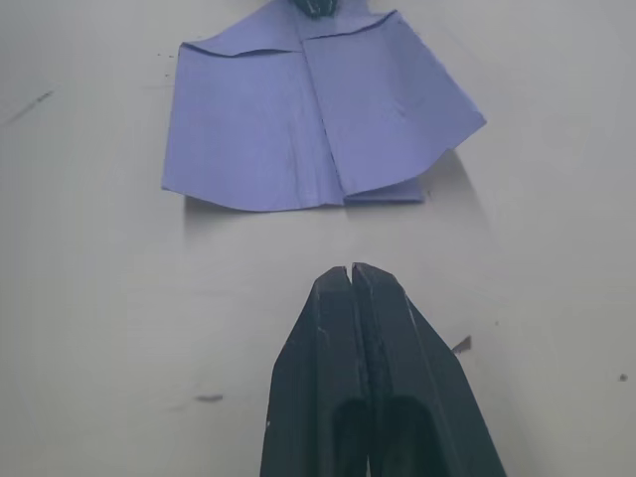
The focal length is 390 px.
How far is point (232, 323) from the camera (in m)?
0.105
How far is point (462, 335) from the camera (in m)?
0.106
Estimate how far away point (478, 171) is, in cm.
13.5
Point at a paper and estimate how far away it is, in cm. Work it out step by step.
Location: (301, 111)
Edges: (173, 105), (474, 105)
Apparent span = 474 - 173 = 301 px
Actual span ≈ 9.9 cm
Depth = focal length * actual span / apparent span = 390 * 9.9 / 301 = 12.8 cm
